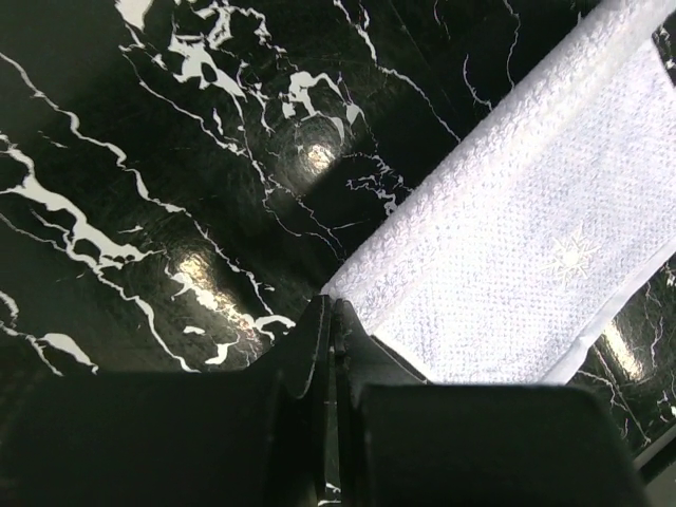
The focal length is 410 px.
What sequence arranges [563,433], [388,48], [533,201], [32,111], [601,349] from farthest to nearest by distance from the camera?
[601,349] > [533,201] > [388,48] > [32,111] > [563,433]

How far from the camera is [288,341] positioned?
10.0cm

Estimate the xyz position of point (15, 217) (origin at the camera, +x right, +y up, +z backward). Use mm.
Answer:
(-155, 19, -194)

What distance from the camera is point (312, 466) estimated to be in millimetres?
60

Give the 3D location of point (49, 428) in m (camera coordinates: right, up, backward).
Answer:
(-0.022, -0.013, -0.031)

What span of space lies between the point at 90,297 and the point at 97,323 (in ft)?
0.049

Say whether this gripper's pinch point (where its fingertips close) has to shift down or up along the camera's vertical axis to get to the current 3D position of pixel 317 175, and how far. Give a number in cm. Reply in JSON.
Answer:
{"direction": "up", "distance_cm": 6.3}

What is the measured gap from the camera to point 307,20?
0.664 feet

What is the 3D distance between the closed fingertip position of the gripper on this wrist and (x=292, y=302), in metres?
0.092

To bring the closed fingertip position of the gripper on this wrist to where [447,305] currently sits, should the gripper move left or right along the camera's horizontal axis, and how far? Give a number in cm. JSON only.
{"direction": "right", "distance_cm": 6.7}

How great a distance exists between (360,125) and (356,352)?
15.8cm

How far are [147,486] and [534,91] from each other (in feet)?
0.629

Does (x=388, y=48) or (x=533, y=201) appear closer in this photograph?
(x=388, y=48)

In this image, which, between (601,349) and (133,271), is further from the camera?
(601,349)

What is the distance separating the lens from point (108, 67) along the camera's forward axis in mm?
188

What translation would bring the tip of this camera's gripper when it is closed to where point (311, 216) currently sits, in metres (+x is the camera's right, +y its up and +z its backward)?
(-0.014, 0.042, -0.078)

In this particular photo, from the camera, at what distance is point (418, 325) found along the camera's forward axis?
0.247 m

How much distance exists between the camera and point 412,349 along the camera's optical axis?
0.819 ft

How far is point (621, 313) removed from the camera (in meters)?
0.299

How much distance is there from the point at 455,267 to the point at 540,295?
6.9 cm

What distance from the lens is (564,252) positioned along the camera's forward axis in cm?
26.2

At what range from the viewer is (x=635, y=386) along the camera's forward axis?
32.2 centimetres

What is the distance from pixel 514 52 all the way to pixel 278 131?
0.464 ft

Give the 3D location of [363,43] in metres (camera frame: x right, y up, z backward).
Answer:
(0.013, 0.110, -0.211)

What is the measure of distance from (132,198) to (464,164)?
159mm

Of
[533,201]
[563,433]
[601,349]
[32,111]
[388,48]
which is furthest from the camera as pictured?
[601,349]

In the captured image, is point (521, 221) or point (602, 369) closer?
point (521, 221)
